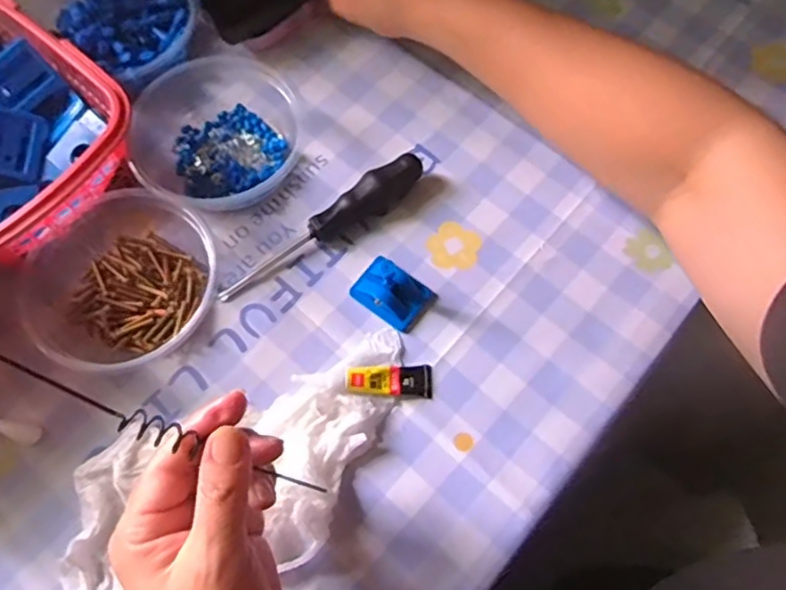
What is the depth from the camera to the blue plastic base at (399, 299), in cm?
40.2
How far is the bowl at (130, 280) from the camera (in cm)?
39.6
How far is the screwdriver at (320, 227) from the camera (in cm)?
41.3
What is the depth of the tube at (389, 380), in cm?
38.3
